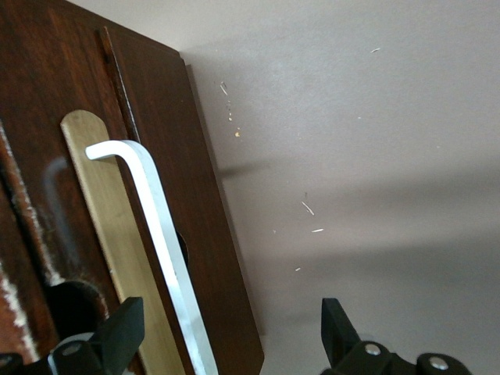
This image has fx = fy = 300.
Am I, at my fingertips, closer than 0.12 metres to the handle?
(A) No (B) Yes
(B) Yes
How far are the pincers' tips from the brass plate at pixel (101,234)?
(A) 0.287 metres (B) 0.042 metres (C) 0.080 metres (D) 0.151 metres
(C) 0.080 metres
